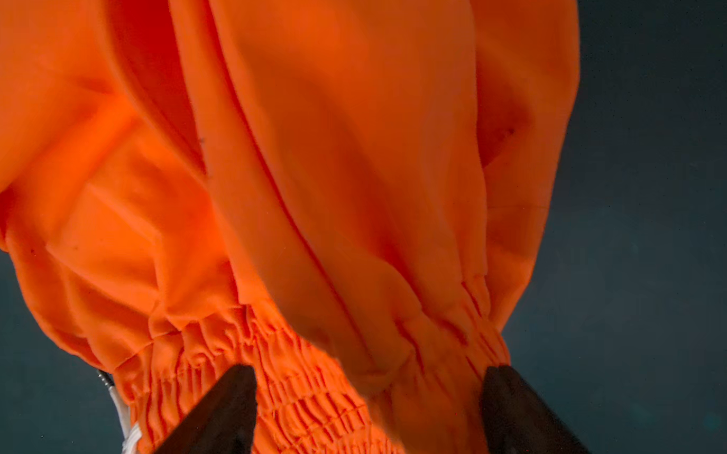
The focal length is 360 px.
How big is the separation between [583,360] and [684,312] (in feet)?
0.163

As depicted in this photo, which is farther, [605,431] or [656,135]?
[605,431]

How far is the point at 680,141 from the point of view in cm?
15.5

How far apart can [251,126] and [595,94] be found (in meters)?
0.144

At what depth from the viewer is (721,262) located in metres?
0.170

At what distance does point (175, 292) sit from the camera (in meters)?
0.144

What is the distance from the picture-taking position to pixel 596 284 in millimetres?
175

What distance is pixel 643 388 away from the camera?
0.628ft

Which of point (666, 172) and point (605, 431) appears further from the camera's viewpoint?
point (605, 431)

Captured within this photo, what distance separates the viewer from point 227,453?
0.292 ft

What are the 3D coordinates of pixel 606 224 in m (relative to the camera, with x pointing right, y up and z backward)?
(0.111, 0.002, -0.166)

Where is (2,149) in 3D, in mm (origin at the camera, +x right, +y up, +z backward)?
(-136, 28, -128)

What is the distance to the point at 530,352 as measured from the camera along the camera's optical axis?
188 millimetres

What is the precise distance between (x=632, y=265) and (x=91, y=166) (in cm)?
24.0

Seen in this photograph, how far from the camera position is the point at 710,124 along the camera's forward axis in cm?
15.2

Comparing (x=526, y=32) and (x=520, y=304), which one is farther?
(x=520, y=304)

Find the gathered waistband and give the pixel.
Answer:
(311, 402)

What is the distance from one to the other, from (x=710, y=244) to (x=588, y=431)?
10.6cm
